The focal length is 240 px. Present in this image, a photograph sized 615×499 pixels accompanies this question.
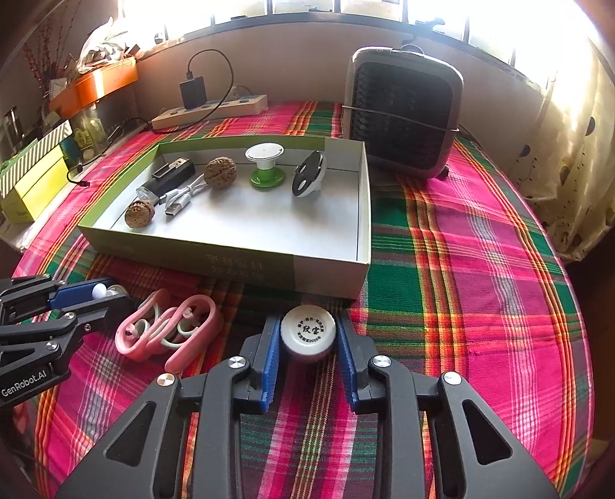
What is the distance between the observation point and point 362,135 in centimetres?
20.8

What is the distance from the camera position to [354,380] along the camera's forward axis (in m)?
0.072

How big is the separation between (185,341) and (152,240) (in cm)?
6.7

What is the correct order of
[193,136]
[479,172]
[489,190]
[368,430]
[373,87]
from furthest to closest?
[193,136] → [479,172] → [489,190] → [373,87] → [368,430]

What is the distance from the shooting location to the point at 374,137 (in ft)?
0.666

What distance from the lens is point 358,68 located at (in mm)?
164

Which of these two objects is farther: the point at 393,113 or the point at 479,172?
the point at 479,172

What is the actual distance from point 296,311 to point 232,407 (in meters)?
0.062

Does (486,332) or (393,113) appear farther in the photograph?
(393,113)

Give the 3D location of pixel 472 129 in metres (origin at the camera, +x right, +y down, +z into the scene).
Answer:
(0.387, -0.297, 0.385)

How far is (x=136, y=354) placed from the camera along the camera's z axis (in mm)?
97

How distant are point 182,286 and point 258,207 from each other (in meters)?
0.088

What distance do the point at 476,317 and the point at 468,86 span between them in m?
0.510

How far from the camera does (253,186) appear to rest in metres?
0.208

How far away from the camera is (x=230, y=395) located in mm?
62

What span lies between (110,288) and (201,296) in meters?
0.074

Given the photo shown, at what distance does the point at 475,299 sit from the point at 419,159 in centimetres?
14.0

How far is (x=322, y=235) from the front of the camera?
16.9cm

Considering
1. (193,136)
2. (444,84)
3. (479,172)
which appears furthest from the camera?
(193,136)

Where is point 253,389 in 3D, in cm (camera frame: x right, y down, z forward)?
(-1.8, 4.4, 6.9)

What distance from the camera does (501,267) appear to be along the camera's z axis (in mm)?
149

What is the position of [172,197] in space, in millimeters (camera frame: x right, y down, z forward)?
(-121, -55, 185)

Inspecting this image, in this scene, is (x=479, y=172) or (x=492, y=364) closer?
(x=492, y=364)
